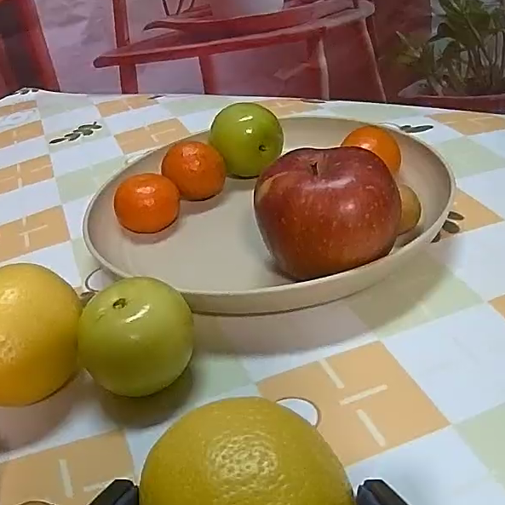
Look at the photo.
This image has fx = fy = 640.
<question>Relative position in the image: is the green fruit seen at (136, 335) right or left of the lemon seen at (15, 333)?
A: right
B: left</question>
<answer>A: right</answer>
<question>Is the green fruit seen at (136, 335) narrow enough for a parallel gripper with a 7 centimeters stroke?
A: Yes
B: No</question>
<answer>A: Yes</answer>
